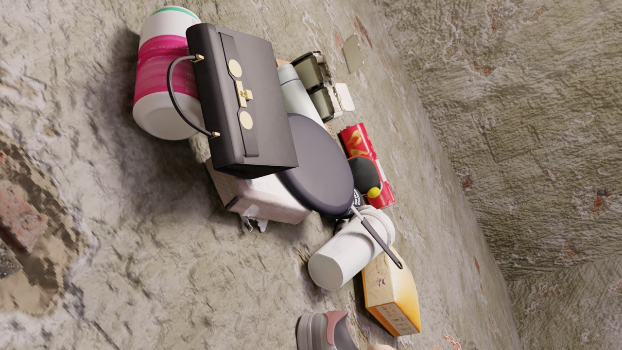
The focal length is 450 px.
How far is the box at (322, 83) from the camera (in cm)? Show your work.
Edges: (304, 86), (364, 59)
True span parallel to the image plane ≈ 13.4 cm
Apparent span = √((364 - 304)² + (86 - 59)²) = 66 px
Distance from the camera = focal length × true span / apparent span = 450 × 13.4 / 66 = 91.4 cm
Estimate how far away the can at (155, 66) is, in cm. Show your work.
Edges: (165, 5), (168, 140)
True span parallel to the image plane ≈ 17.3 cm
Apparent span = √((168 - 165)² + (140 - 5)²) = 135 px
Distance from the camera = focal length × true span / apparent span = 450 × 17.3 / 135 = 57.7 cm
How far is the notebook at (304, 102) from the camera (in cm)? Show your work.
Edges: (276, 59), (332, 135)
True span parallel to the image plane ≈ 21.7 cm
Apparent span = √((332 - 276)² + (135 - 59)²) = 94 px
Distance from the camera = focal length × true span / apparent span = 450 × 21.7 / 94 = 103.9 cm
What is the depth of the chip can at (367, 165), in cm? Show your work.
Edges: (347, 126), (382, 208)
True span parallel to the image plane ≈ 23.6 cm
Apparent span = √((382 - 347)² + (208 - 126)²) = 89 px
Distance from the camera = focal length × true span / apparent span = 450 × 23.6 / 89 = 119.3 cm
